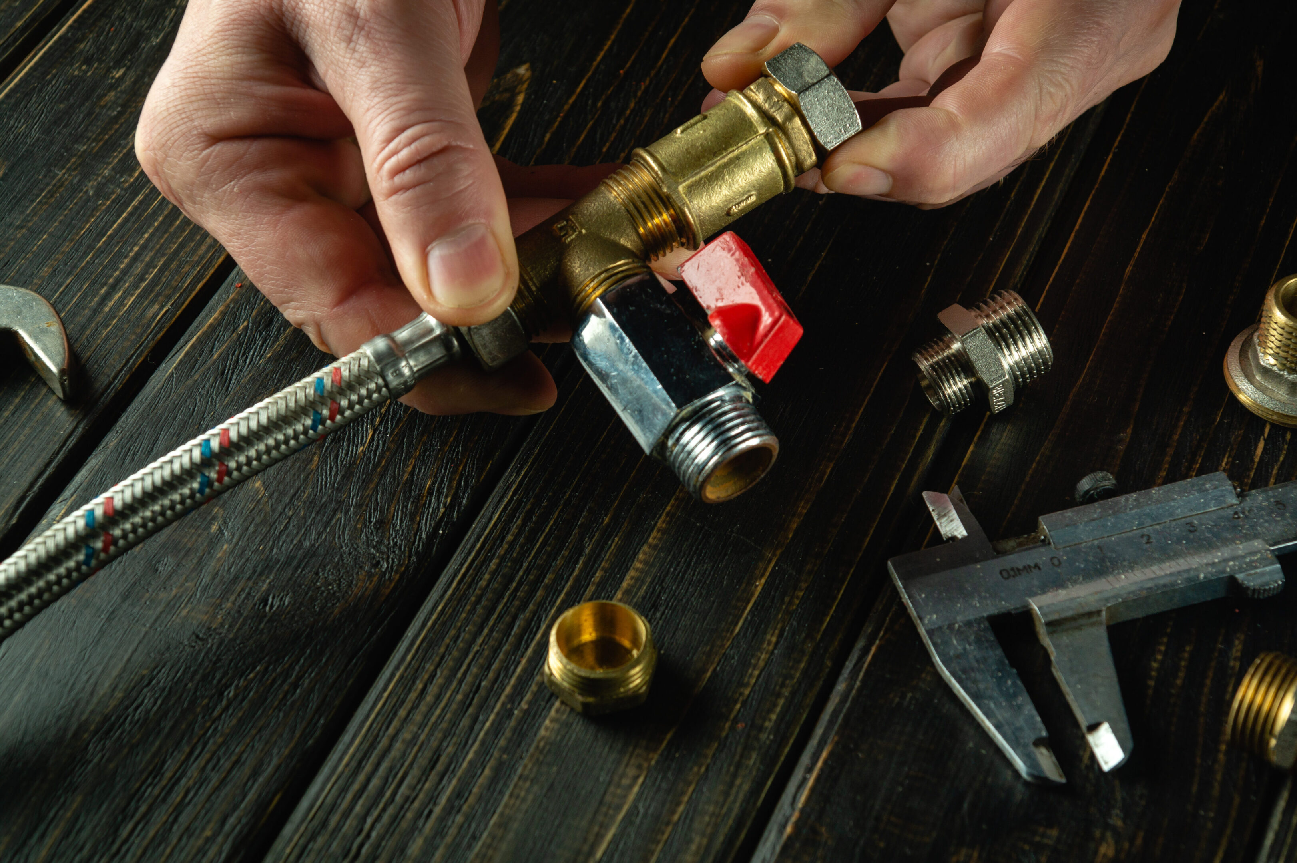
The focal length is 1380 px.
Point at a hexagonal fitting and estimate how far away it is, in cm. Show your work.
Location: (673, 390)
Opposite edges: (601, 297), (748, 486)
Size in the image = √((748 - 601)² + (486 - 297)²) = 239 px
Real size ≈ 4.7 cm
Distance from the camera = focal length · real size / size in the image = 1380 · 4.7 / 239 = 27.1 cm
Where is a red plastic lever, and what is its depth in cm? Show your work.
Location: (742, 303)
Opposite edges: (706, 245), (779, 366)
Size in the image = √((779 - 706)² + (366 - 245)²) = 141 px
Real size ≈ 2.8 cm
Distance from the camera = focal length · real size / size in the image = 1380 · 2.8 / 141 = 27.4 cm
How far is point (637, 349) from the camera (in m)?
0.269
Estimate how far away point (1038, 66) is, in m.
0.312
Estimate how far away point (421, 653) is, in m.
0.282
